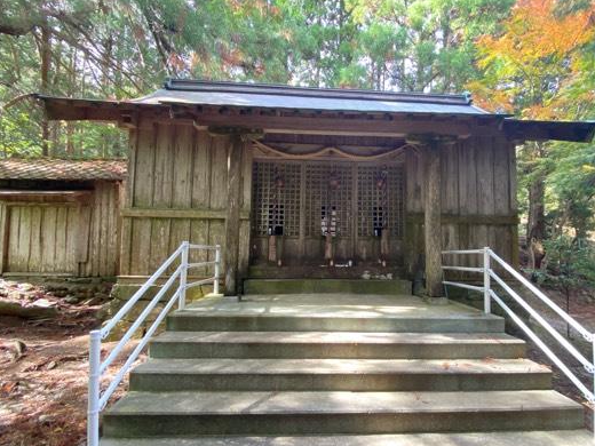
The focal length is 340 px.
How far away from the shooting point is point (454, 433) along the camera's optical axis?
2431 millimetres

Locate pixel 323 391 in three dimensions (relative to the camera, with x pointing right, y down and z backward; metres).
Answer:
(0.22, 1.42, -2.84)

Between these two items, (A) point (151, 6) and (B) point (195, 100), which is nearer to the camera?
(B) point (195, 100)

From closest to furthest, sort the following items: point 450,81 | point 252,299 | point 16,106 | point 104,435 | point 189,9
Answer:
1. point 104,435
2. point 252,299
3. point 189,9
4. point 16,106
5. point 450,81

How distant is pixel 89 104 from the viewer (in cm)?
507

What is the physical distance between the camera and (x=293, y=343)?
3.23 m

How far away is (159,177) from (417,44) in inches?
434

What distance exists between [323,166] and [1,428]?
5.20 m

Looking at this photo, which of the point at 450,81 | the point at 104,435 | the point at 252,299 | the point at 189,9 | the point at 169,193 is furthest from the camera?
the point at 450,81

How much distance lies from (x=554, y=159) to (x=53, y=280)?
1299 centimetres

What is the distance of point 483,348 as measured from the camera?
3205 millimetres

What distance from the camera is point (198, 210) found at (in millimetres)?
5559

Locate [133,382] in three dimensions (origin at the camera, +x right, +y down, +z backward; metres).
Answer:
(-1.34, 1.31, -2.88)

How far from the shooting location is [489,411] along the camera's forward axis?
245 centimetres

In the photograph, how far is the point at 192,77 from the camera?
27.1 feet

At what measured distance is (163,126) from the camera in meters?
5.75

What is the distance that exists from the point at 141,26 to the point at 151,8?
55 centimetres

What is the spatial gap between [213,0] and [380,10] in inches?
374

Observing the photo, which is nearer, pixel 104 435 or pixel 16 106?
pixel 104 435

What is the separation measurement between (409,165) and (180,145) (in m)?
3.78

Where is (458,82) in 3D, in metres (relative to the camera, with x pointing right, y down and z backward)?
(5.71, -4.94, -11.98)

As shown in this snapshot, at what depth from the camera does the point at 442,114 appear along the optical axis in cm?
450

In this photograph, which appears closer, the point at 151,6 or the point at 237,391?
the point at 237,391
